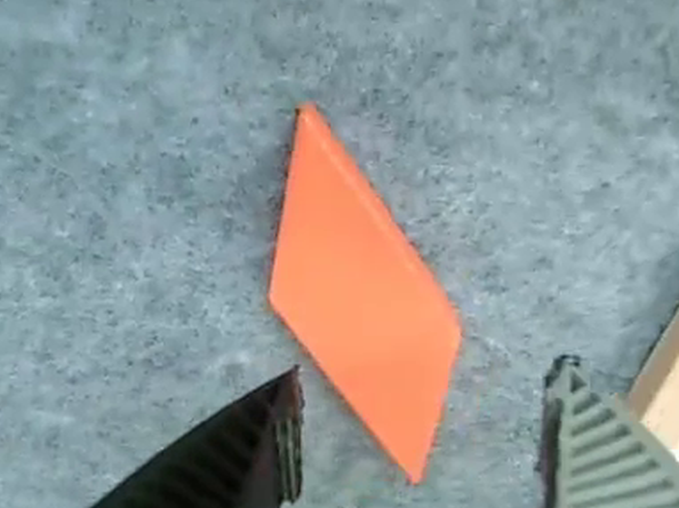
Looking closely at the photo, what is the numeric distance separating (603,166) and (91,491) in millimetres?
120

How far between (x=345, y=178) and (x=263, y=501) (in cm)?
5.4

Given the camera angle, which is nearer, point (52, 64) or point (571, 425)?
point (571, 425)

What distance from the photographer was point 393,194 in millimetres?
143

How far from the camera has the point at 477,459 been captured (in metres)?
0.162

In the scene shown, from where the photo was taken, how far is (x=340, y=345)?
147mm

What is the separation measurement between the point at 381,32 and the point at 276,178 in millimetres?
30

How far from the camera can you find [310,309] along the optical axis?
5.71 inches

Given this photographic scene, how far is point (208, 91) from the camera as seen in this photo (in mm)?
137

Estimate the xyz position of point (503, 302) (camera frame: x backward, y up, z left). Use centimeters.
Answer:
(-15.0, -0.9, -3.1)

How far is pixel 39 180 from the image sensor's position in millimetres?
143

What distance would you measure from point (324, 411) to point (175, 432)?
0.101 ft

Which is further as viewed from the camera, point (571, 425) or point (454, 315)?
point (454, 315)

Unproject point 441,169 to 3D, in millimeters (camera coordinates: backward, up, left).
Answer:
(-141, 15, -18)

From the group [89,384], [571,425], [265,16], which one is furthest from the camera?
[89,384]

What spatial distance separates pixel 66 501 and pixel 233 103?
3.63 inches

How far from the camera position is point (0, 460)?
164 mm

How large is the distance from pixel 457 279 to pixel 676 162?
0.139ft

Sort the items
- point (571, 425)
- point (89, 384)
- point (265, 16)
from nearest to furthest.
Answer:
point (571, 425) < point (265, 16) < point (89, 384)

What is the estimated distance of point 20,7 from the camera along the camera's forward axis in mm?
133

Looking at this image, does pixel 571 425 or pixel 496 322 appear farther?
pixel 496 322

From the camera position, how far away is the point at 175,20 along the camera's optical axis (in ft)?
0.435

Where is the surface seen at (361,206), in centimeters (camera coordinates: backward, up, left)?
(-13.6, 0.8, -0.4)
